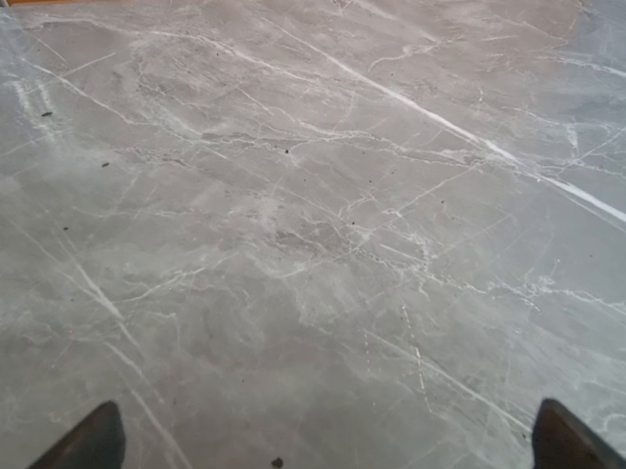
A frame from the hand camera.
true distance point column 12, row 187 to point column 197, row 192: 4 inches.
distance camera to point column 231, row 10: 13 inches.
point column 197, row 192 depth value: 9 inches.
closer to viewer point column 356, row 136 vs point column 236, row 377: Point column 236, row 377.
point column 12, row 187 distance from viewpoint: 9 inches.
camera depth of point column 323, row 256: 8 inches.
